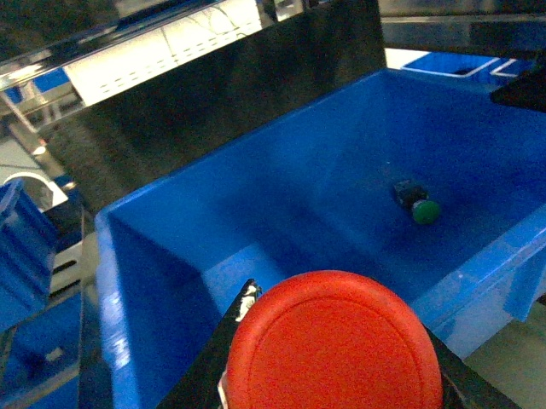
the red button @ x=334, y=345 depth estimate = 2.5 inches
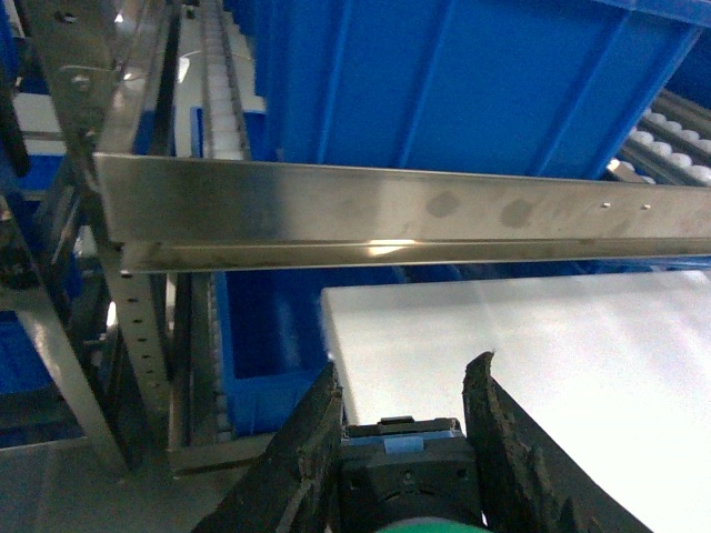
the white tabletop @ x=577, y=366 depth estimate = 18.9 inches
